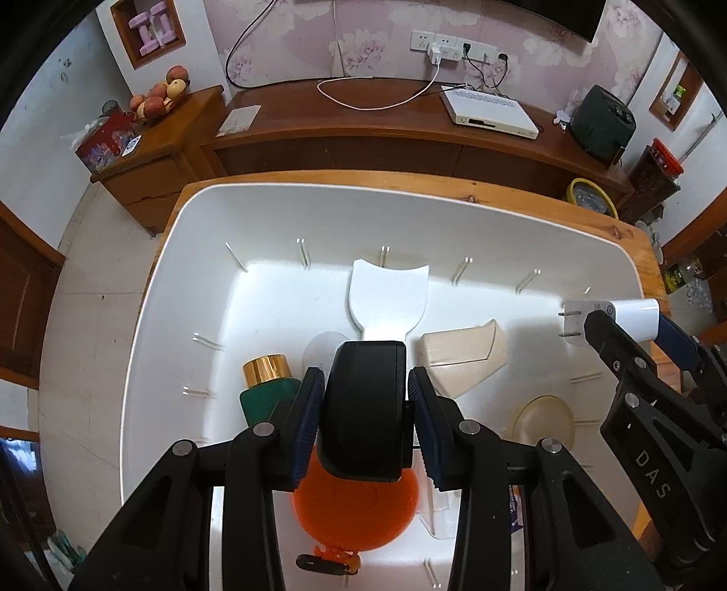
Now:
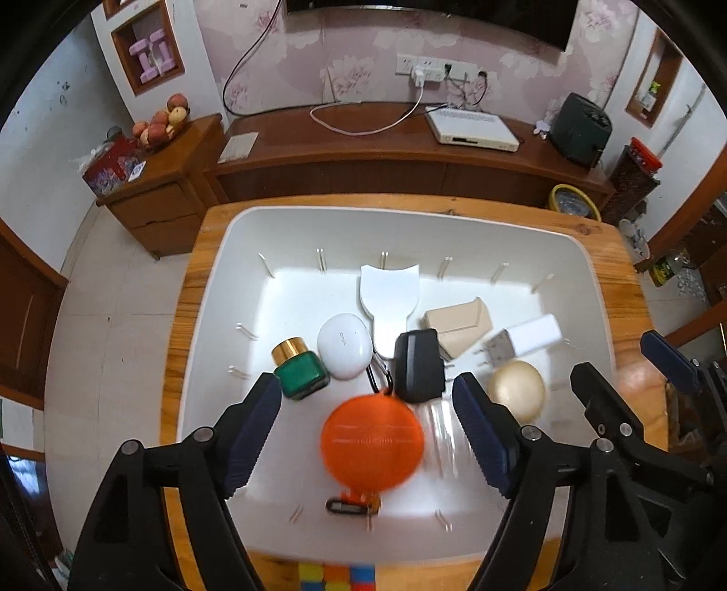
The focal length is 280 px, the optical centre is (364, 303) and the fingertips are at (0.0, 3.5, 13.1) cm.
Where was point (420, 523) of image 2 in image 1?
[406, 575]
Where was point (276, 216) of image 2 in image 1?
[246, 195]
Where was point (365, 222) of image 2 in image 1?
[359, 207]
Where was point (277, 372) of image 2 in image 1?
[245, 396]
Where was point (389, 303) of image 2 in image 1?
[386, 312]
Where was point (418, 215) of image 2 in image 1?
[428, 199]
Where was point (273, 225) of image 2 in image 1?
[243, 205]
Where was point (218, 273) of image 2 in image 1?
[164, 266]
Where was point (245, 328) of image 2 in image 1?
[207, 335]
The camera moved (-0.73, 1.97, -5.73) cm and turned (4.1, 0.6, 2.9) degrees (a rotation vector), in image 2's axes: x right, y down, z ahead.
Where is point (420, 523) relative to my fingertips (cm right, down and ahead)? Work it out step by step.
Match in image 1: (406, 575)
Lens distortion: too large to triangulate
Depth by eye ≈ 16.6 cm
Right of the camera ≈ 4.4 cm
Down from the camera ≈ 17.2 cm
From the fingertips = (right, down, depth) − fingertips = (4.4, 17.2, 16.6) − (0.0, 3.5, 13.1) = (4.4, 13.7, 3.5) cm
Would the fingertips close on that exact spot? no
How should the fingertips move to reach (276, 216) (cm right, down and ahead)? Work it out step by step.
Match in image 1: (246, 195)
Lens distortion: too large to triangulate
Depth by eye ≈ 21.0 cm
Right of the camera ≈ -7.1 cm
Down from the camera ≈ -7.0 cm
From the fingertips = (right, down, depth) − fingertips = (-7.1, -7.0, 21.0) − (0.0, 3.5, 13.1) = (-7.1, -10.5, 7.9) cm
Would the fingertips close on that exact spot? no
